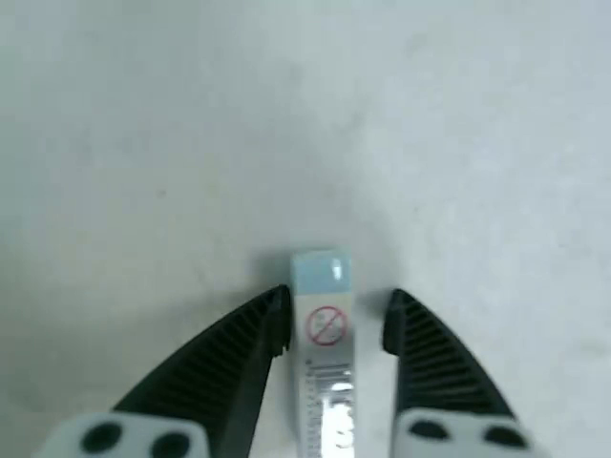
1. How far do you reckon the spot at (314,181) is from the spot at (341,444), in centimetres?
Straight line: 8.0 centimeters.
2. Is the spot at (531,203) or the spot at (94,426) the nearer one?
The spot at (94,426) sits closer.
3. The spot at (531,203) is how far from the spot at (440,248), in centimetres?
My estimate is 3.0 centimeters.
4. Camera distance of the spot at (540,66), in centimetres?
The depth is 12.4 centimeters.
5. What distance is the spot at (314,181) from the camera at, in centimetres?
Depth: 12.5 centimeters.
6. What's the z-distance of the spot at (538,202) from the camera, in centimetres?
Around 13.0 centimeters.
7. What depth would a depth sensor at the camera report for the spot at (440,248), in centimetres?
Close to 13.1 centimeters.
8. From the camera, how far is the spot at (341,444), in centimetres?
Roughly 13.2 centimeters.
